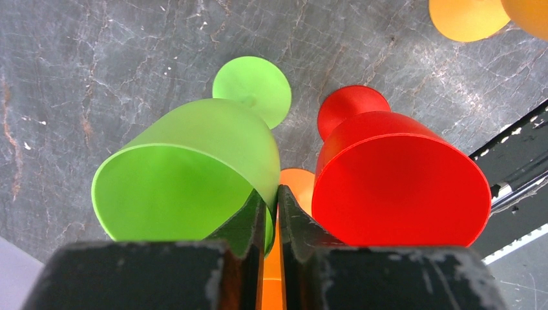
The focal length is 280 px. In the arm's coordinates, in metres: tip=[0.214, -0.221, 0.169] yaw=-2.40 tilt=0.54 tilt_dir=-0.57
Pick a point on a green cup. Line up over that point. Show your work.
Green cup: pixel (176, 182)
Where the gripper would land: (298, 121)
Offset right in the image ~ -0.059 m
Offset up in the image ~ -0.001 m
Image right, in the arm's axes = (cos(yaw), sin(yaw)) = (cos(-2.40), sin(-2.40)) = (-0.737, -0.675)
Image up, in the arm's axes = (-sin(yaw), cos(yaw)) = (0.675, -0.737)
Move = offset right * image right + offset up * image up = -0.059 * (-0.737, -0.675) + (-0.001) * (0.675, -0.737) = (0.043, 0.041) m
Goal = tip + move = (0.214, -0.221) + (0.043, 0.041) = (0.257, -0.180) m
Distance to move = sqrt(0.043**2 + 0.041**2) = 0.059 m
Lined up to begin with (within 0.02 m)? 0.059 >= 0.02, so no
